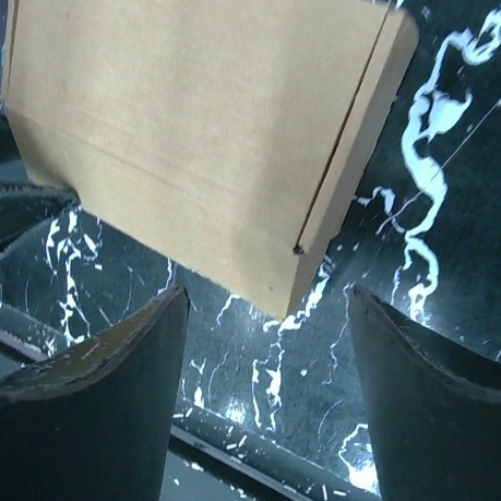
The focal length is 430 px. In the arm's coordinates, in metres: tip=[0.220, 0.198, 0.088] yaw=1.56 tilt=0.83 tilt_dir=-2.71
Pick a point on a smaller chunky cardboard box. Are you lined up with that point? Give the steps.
Smaller chunky cardboard box: pixel (209, 110)
Going straight down, the gripper lands at: (313, 274)
Error right in the image ~ -0.037 m
Error up in the image ~ 0.070 m
Image right, in the arm's axes = (cos(yaw), sin(yaw)) = (cos(1.56), sin(1.56)) = (0.011, 1.000)
Image up, in the arm's axes = (-sin(yaw), cos(yaw)) = (-1.000, 0.011)
Move = error right * image right + error up * image up = -0.037 * (0.011, 1.000) + 0.070 * (-1.000, 0.011) = (-0.070, -0.036) m
Target = tip + move = (0.220, 0.198) + (-0.070, -0.036) = (0.150, 0.162) m
Length of the move = sqrt((-0.070)**2 + (-0.036)**2) = 0.079 m
Lined up (within 0.02 m)? 0.079 >= 0.02, so no
